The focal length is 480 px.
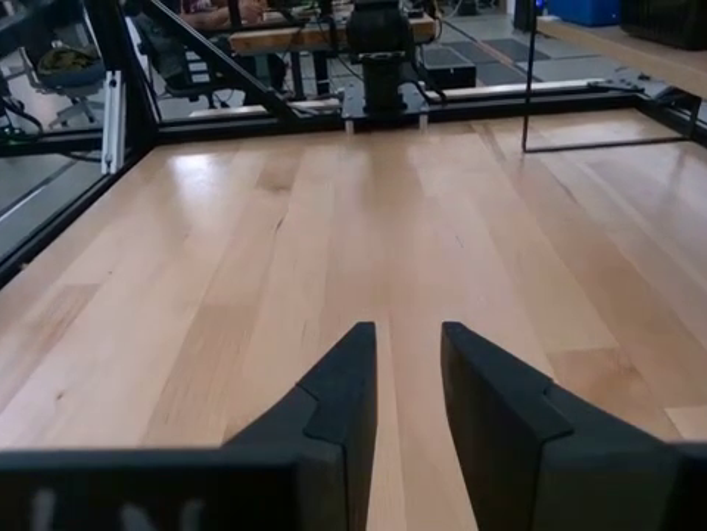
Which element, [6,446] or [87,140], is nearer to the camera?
[6,446]

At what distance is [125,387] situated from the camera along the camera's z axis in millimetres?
301

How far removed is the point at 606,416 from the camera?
64 mm

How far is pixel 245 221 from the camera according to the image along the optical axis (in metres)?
0.497

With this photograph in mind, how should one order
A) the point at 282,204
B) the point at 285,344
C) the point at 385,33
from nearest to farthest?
the point at 285,344, the point at 282,204, the point at 385,33

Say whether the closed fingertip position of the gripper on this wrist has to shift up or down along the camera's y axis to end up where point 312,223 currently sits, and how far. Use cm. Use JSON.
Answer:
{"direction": "up", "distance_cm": 6.1}

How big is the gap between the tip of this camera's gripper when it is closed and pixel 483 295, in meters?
0.258

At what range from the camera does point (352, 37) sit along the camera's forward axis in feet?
2.147

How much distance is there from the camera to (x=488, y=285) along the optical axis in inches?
14.33

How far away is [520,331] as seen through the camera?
0.315 meters

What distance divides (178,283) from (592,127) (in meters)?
0.599

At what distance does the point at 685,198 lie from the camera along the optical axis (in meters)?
0.459

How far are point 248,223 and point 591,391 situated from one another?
35.2cm

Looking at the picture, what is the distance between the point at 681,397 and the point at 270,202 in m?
0.415

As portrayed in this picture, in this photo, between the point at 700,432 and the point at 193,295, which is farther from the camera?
the point at 193,295

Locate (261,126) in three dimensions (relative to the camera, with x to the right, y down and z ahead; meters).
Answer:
(-0.145, -0.220, 0.761)

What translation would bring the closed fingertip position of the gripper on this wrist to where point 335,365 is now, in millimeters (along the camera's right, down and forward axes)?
(-18, -2, -27)

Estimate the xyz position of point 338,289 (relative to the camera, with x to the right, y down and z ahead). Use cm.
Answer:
(-1.2, 1.9, 37.5)

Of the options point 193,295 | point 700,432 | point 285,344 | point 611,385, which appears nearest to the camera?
point 700,432

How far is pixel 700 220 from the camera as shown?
1.379 ft

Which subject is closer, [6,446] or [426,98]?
[6,446]

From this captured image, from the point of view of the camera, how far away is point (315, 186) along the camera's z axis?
1.856ft

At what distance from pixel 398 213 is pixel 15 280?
356 mm

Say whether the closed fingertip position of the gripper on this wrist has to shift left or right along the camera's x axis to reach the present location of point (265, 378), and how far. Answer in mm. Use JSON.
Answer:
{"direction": "left", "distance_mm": 69}

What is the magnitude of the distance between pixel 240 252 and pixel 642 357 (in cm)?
32.8

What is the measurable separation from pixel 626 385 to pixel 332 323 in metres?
0.188

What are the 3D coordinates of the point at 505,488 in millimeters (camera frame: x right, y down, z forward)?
(23, 33, 70)
